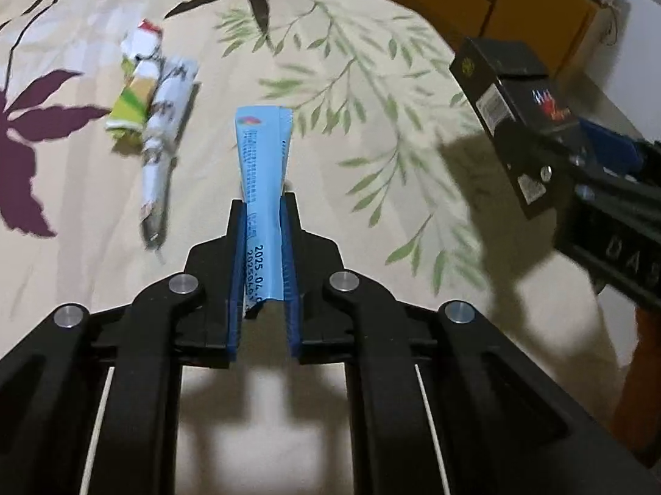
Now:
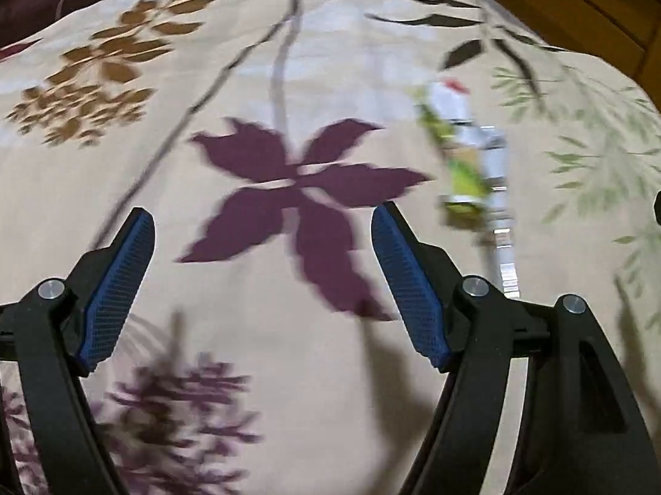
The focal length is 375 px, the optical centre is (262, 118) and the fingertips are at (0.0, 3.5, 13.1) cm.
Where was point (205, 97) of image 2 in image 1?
out of view
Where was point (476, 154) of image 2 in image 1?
[152, 84]
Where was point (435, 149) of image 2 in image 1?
[124, 86]
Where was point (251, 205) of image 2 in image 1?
out of view
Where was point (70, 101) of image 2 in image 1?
out of view
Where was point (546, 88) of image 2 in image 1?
[279, 22]
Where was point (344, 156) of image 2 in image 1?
[43, 101]
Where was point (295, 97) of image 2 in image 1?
[23, 57]
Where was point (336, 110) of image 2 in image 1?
[49, 64]
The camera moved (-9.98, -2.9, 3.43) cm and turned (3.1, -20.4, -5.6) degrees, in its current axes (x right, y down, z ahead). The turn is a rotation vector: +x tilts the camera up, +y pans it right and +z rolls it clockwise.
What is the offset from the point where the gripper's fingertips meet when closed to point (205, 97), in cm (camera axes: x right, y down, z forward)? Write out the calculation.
Same point in image 1: out of view, so can't triangulate
Depth ≈ 25.5 cm
Right of the camera = (x - centre x) * depth / focal length = (205 - 262) * 25.5 / 375 = -3.9 cm
Down from the camera = (y - centre y) * depth / focal length = (97 - 118) * 25.5 / 375 = -1.4 cm
From the fingertips = (right, down, depth) - fingertips = (-3.9, -1.4, 25.5) - (0.0, 3.5, 13.1) = (-3.9, -4.9, 12.4) cm
Would the fingertips close on that exact spot? no
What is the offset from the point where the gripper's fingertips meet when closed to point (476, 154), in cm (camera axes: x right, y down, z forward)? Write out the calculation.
Same point in image 1: (152, 84)
Lens distortion: too large to triangulate
Depth ≈ 17.2 cm
Right of the camera ≈ 11.2 cm
Down from the camera ≈ 1.9 cm
From the fingertips = (right, down, depth) - fingertips = (11.2, 1.9, 17.2) - (0.0, 3.5, 13.1) = (11.2, -1.6, 4.1) cm
Would the fingertips close on that exact spot? no
